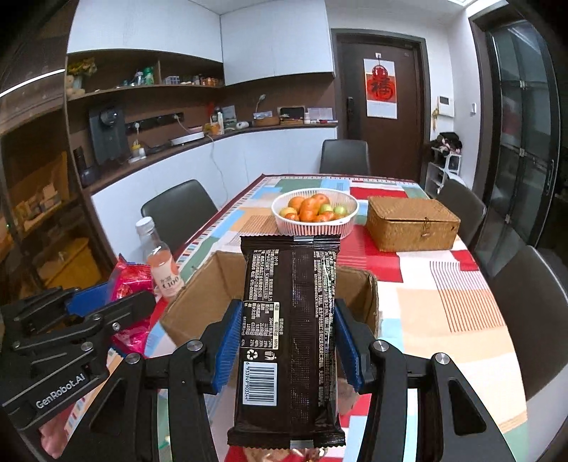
In terms of distance from the camera, does the spot at pixel 135,182 exceed the spot at pixel 433,203? (yes/no)
Yes.
Compute the depth of the spot at pixel 428,307 in camera coordinates. Tell me briefly.
Estimated at 36.4 cm.
Based on this photo, what's the distance between the spot at pixel 331,66 and the spot at pixel 428,307? Tell me briefly.
Somewhere around 190.4 cm.
Of the two, the spot at pixel 214,234 and the spot at pixel 443,107, which is closest to the camera? Tell me briefly.
Closer: the spot at pixel 214,234
How far is the spot at pixel 331,66 from where the picture was taken? Tell me briefly.
Estimated at 136.2 cm.
Depth estimate for the spot at pixel 230,166, please. Answer in a sentence.
It's roughly 175.8 cm from the lens.
